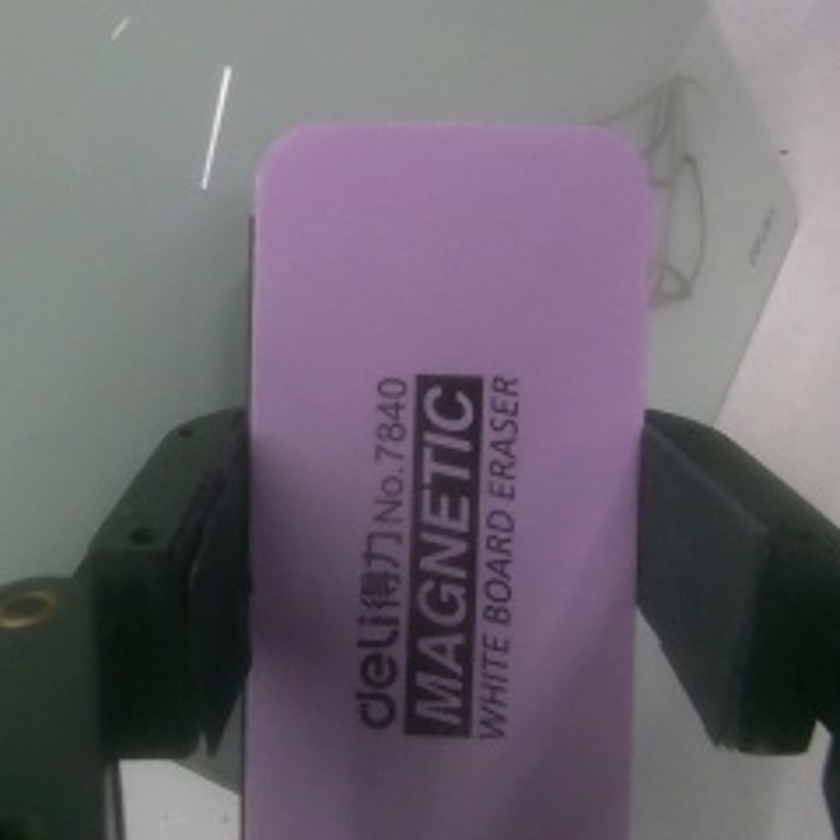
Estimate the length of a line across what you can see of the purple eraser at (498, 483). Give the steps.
Real size ≈ 4.3 cm
Edge pixels: (252, 481), (634, 485)
Apparent size = √((634 − 252)² + (485 − 481)²) = 382 px
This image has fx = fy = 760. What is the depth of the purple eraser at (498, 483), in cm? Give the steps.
Distance = focal length × real size / apparent size = 760 × 4.3 / 382 = 8.6 cm
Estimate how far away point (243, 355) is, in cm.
11.0
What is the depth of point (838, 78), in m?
0.26
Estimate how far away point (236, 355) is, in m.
0.11
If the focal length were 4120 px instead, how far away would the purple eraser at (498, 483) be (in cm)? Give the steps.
Distance = focal length × real size / apparent size = 4120 × 4.3 / 382 = 46.4 cm
